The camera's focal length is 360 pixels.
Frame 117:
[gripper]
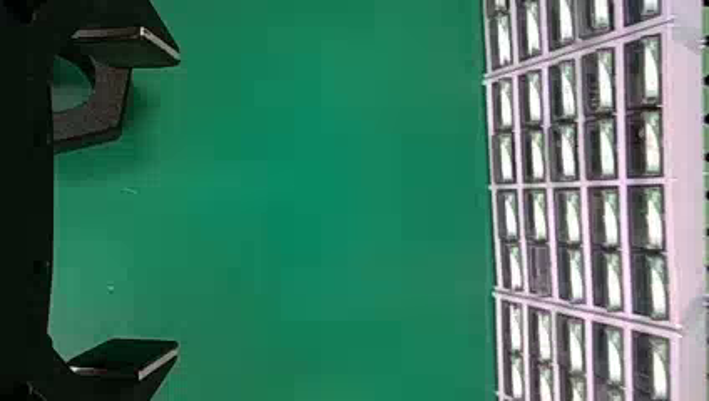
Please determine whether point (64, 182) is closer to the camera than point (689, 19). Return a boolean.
True
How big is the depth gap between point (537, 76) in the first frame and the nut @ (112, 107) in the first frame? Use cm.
24.0
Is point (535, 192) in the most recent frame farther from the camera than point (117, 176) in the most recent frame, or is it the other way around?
point (535, 192) in the most recent frame
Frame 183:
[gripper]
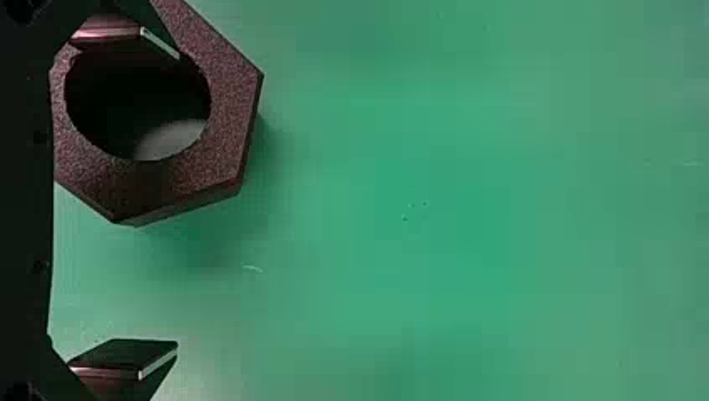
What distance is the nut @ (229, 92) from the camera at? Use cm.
16.3
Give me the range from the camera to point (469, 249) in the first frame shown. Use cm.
52.2
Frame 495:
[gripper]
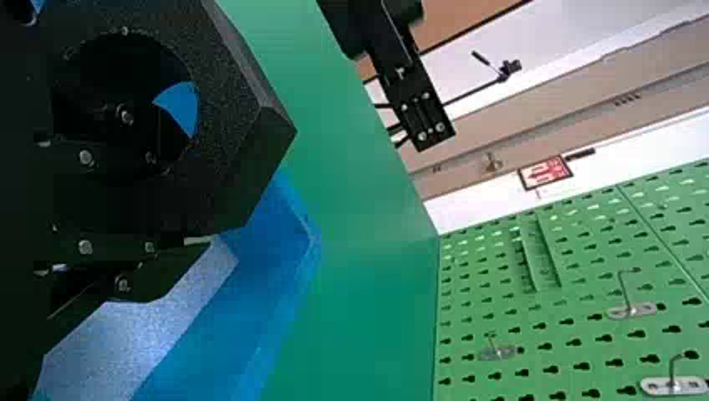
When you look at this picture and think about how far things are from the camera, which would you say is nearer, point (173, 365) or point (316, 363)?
point (173, 365)
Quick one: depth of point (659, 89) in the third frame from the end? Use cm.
38.0
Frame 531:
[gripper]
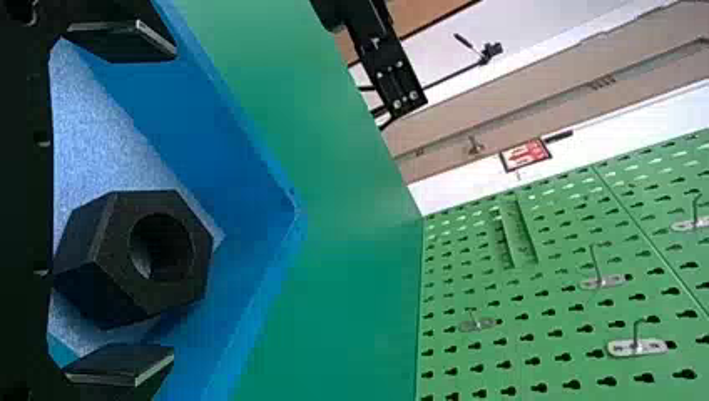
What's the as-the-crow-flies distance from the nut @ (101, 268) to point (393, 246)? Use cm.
70.4
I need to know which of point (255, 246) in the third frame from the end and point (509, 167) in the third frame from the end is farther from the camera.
point (509, 167) in the third frame from the end
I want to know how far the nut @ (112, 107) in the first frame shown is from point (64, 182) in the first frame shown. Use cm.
7.0
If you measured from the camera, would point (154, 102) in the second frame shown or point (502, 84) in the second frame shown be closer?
point (154, 102) in the second frame shown
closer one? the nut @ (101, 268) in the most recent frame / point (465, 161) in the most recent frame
nut @ (101, 268) in the most recent frame
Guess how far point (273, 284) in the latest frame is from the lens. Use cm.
27.5
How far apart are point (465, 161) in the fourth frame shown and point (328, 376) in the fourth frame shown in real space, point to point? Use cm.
130.1
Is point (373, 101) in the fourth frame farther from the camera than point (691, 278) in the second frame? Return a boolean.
True
